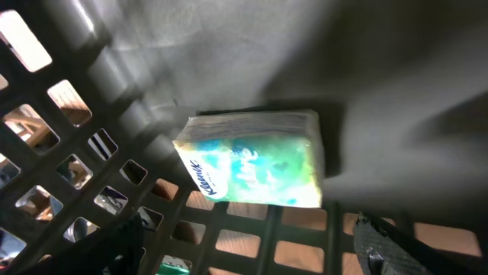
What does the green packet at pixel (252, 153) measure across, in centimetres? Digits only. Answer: 5.1
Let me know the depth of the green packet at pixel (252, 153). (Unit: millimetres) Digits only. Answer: 120
